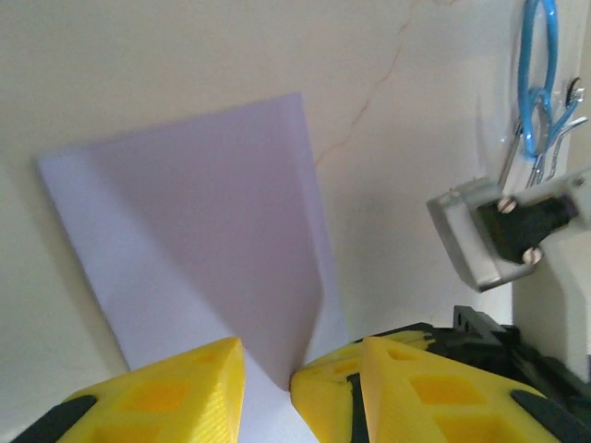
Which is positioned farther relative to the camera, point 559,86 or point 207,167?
point 559,86

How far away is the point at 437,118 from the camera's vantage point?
236 millimetres

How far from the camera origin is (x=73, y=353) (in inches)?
4.02

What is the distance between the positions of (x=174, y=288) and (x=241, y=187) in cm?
4.3

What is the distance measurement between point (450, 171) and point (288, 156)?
15.8 cm

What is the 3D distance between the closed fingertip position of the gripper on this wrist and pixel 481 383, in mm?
43

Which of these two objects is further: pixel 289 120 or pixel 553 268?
pixel 289 120

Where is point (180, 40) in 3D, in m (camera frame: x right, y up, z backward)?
(-0.036, 0.057, -0.113)

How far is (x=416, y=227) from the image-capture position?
0.764 ft

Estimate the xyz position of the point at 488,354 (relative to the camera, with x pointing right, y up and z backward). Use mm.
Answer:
(70, -49, -132)

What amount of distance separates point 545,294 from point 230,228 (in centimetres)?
11.7

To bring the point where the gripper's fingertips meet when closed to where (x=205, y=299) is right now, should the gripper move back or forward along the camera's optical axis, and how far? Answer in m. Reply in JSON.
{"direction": "forward", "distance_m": 0.037}

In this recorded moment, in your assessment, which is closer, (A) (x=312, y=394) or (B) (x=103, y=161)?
(B) (x=103, y=161)

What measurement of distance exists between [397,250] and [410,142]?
65mm

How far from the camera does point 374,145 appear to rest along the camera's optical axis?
7.53 inches

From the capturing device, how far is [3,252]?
0.088 meters

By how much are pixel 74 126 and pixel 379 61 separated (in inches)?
5.80

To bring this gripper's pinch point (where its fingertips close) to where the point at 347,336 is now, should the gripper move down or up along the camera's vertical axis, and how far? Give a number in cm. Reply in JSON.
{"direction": "down", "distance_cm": 2.7}

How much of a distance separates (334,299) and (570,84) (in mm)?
511

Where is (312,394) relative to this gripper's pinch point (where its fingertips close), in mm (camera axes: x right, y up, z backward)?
(5, -37, -57)

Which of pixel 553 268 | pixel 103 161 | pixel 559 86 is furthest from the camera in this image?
pixel 559 86

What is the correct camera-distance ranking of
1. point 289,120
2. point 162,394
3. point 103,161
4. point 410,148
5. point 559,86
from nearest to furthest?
point 162,394, point 103,161, point 289,120, point 410,148, point 559,86

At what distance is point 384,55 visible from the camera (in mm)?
188

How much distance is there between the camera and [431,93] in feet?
0.745

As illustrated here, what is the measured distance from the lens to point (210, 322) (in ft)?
0.436

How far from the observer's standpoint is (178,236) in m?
0.120

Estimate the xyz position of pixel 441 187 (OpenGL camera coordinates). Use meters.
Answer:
(0.102, 0.023, -0.253)
